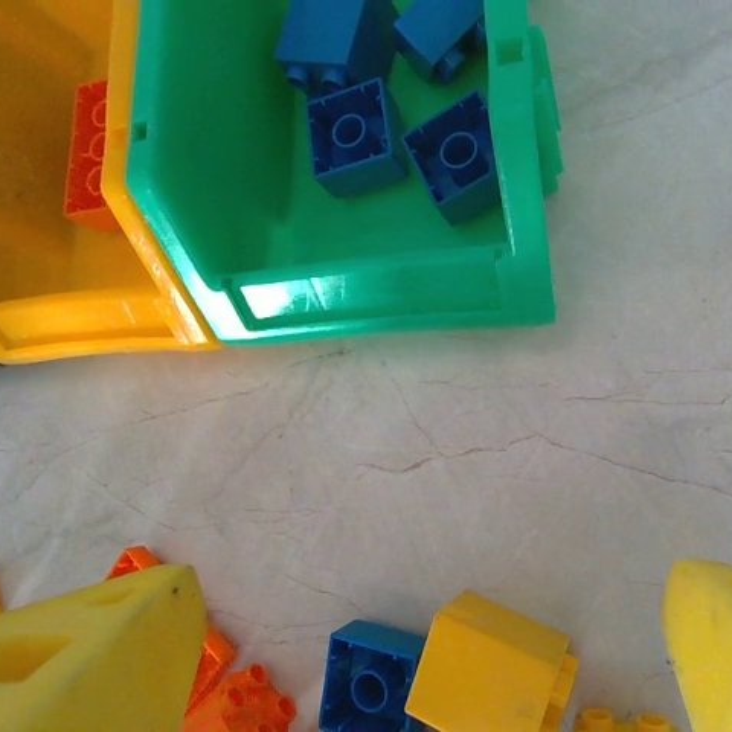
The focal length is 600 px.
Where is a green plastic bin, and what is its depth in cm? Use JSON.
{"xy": [217, 98], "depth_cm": 20.4}
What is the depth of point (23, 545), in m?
0.28
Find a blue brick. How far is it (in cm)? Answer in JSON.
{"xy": [372, 659], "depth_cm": 20.1}
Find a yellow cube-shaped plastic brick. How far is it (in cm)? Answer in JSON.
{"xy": [494, 671], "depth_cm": 17.1}
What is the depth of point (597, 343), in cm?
20.4
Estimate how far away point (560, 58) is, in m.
0.22
